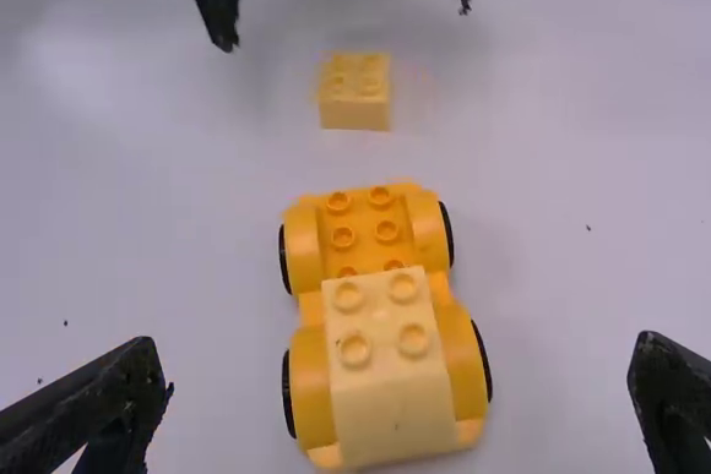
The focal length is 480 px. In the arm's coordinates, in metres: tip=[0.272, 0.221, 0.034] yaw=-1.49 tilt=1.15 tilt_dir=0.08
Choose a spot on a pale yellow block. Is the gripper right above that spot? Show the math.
Pale yellow block: at (390, 391)
Spot straight below the gripper: (398, 416)
Error right in the image ≈ -0.002 m
Error up in the image ≈ 0.006 m
Image right, in the arm's axes = (cos(yaw), sin(yaw)) = (cos(-1.49), sin(-1.49)) = (0.081, -0.997)
Image up, in the arm's axes = (-sin(yaw), cos(yaw)) = (0.997, 0.081)
Move = error right * image right + error up * image up = -0.002 * (0.081, -0.997) + 0.006 * (0.997, 0.081) = (0.006, 0.002) m
Target = tip + move = (0.272, 0.221) + (0.006, 0.002) = (0.278, 0.223) m
Distance to move = sqrt(0.006^2 + 0.002^2) = 0.006 m
Lined up (within 0.02 m)? 0.006 < 0.02, so yes
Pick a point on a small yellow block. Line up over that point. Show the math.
Small yellow block: at (356, 79)
Spot straight below the gripper: (398, 416)
Error right in the image ≈ -0.020 m
Error up in the image ≈ 0.153 m
Image right, in the arm's axes = (cos(yaw), sin(yaw)) = (cos(-1.49), sin(-1.49)) = (0.081, -0.997)
Image up, in the arm's axes = (-sin(yaw), cos(yaw)) = (0.997, 0.081)
Move = error right * image right + error up * image up = -0.020 * (0.081, -0.997) + 0.153 * (0.997, 0.081) = (0.151, 0.032) m
Target = tip + move = (0.272, 0.221) + (0.151, 0.032) = (0.423, 0.253) m
Distance to move = sqrt(0.151^2 + 0.032^2) = 0.154 m
Already lined up (within 0.02 m)? 0.154 >= 0.02, so no
